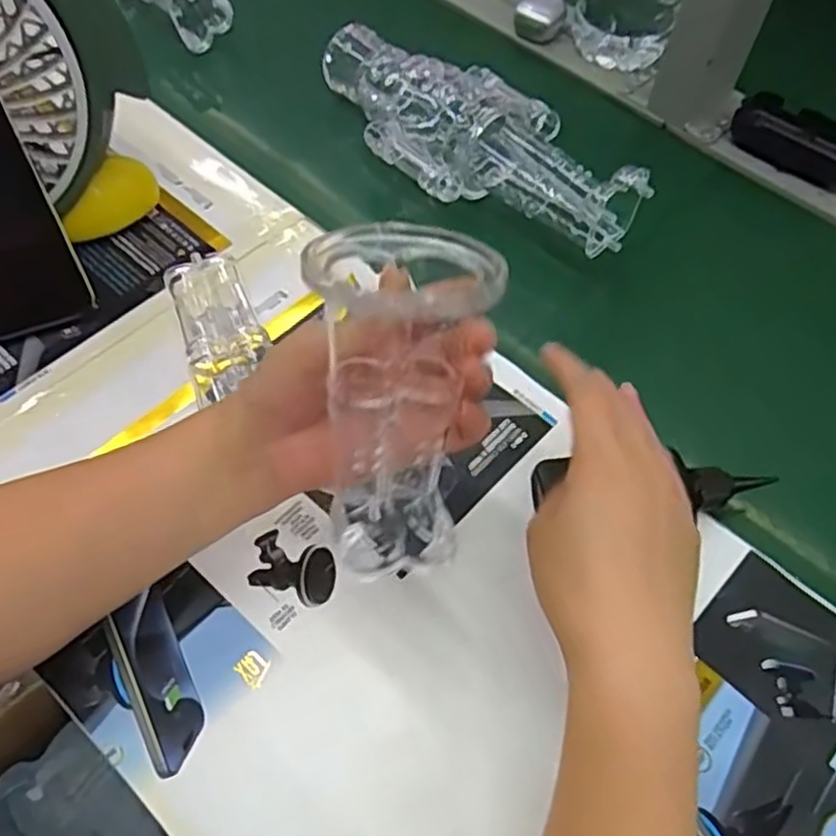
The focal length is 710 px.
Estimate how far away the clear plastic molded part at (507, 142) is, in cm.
54.8
